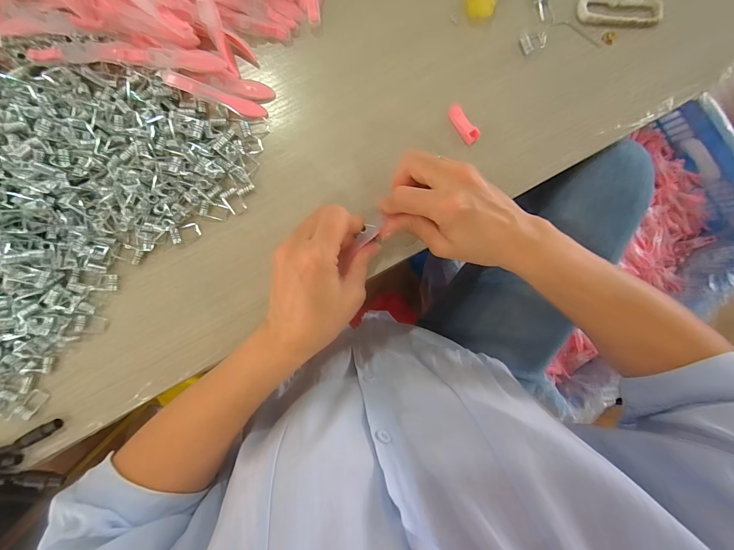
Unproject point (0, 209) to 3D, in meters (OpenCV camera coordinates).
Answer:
(-0.275, -0.049, 0.249)

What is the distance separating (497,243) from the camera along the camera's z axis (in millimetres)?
246

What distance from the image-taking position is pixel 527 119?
1.024ft

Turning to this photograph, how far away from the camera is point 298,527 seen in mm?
179

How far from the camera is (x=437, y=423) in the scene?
0.236 metres

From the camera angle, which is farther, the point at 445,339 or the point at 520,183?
the point at 445,339

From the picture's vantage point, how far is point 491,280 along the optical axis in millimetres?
396

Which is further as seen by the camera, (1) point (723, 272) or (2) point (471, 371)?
(1) point (723, 272)

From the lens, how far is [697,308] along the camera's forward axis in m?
0.697

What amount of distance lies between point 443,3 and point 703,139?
2.667ft

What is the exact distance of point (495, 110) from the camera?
307 millimetres

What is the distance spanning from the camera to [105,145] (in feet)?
0.884

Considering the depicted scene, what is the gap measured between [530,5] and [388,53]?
0.143 m

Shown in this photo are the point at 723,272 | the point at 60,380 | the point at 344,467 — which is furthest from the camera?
the point at 723,272

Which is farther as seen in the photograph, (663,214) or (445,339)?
(663,214)

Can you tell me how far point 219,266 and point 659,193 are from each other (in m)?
0.965

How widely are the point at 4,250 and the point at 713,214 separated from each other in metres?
1.277

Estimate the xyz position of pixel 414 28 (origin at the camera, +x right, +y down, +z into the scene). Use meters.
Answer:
(0.044, -0.224, 0.301)

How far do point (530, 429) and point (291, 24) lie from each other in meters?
0.366

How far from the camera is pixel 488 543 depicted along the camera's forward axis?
18.0 centimetres

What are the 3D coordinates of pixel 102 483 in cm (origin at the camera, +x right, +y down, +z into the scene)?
(-18.7, 14.8, 23.5)

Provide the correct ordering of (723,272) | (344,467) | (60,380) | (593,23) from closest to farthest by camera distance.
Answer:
(344,467)
(60,380)
(593,23)
(723,272)
